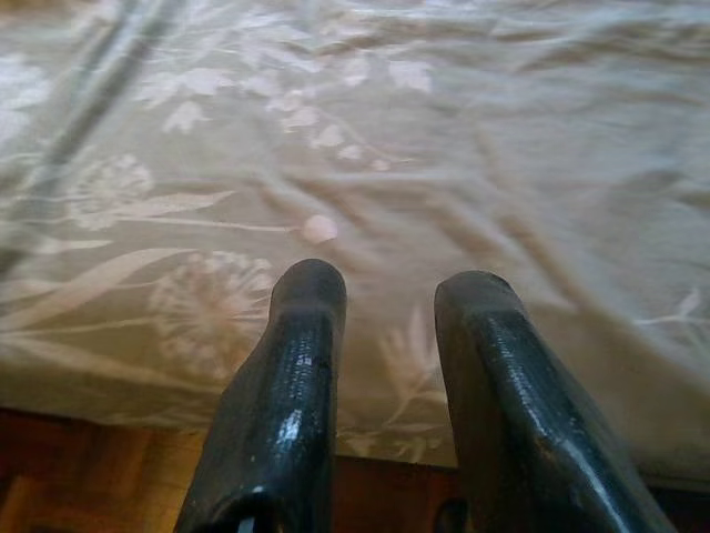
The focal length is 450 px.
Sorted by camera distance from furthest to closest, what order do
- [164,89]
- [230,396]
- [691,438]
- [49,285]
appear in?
[164,89], [49,285], [691,438], [230,396]

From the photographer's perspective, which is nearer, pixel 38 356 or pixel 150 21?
pixel 38 356

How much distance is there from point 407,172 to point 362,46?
0.129 metres

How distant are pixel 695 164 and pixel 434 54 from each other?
198mm

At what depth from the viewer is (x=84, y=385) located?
0.323 m

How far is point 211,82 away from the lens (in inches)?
13.63

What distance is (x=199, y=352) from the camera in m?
0.279

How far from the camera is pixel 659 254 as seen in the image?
0.267m

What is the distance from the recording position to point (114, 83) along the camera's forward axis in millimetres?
349

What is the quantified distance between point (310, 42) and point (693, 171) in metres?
0.293

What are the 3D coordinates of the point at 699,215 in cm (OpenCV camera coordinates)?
(21.7, -3.2, 27.7)

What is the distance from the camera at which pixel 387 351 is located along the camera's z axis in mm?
264

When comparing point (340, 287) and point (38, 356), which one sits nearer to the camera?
point (340, 287)

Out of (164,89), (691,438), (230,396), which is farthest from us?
(164,89)

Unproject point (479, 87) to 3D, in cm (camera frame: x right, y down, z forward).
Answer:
(9.4, -13.3, 33.0)

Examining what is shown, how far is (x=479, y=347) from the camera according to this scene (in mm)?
70

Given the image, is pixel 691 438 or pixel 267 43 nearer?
pixel 691 438

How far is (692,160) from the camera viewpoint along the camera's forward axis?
29.4cm

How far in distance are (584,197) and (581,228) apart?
0.078ft

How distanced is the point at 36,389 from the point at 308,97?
11.65 inches

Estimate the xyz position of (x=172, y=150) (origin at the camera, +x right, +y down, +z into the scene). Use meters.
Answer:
(-0.129, -0.083, 0.320)

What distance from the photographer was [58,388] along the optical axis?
32.8 centimetres

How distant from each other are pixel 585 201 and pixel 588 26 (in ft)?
0.554
